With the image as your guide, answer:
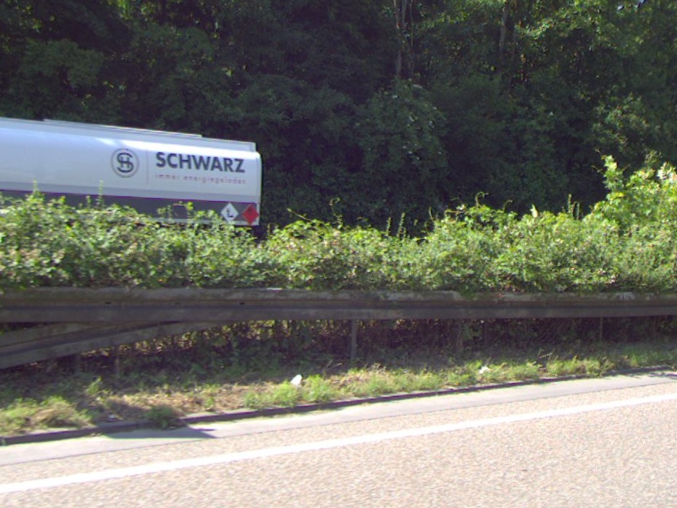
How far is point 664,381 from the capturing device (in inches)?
334

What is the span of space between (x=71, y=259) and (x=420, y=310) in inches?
151

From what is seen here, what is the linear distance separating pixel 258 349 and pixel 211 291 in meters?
0.89

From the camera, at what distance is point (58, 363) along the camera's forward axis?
23.1 feet

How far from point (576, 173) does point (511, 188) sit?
3.80 m

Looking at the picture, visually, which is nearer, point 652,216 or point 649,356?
point 649,356

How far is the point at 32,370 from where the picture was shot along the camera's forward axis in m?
6.78

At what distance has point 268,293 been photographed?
305 inches

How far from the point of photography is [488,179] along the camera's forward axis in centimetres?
3198

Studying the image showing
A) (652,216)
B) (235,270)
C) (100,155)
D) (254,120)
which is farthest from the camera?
(254,120)

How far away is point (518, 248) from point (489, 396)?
2.85 meters

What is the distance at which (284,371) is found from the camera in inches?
293

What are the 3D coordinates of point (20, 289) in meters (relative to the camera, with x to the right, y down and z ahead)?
(-2.74, 0.30, 6.49)

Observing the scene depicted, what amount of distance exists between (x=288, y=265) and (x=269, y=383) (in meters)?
1.42

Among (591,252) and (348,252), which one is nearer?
(348,252)

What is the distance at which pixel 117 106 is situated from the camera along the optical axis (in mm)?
27193

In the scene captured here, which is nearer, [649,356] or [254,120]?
[649,356]

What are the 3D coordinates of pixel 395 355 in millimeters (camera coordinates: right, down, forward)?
(594, 1036, 8379)

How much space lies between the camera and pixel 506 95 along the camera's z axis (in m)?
30.4

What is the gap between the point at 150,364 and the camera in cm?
736

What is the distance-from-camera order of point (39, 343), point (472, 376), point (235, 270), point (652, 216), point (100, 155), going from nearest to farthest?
point (39, 343), point (235, 270), point (472, 376), point (652, 216), point (100, 155)

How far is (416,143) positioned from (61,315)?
22648 mm

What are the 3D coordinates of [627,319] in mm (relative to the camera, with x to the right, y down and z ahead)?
(3867, 833, 10760)
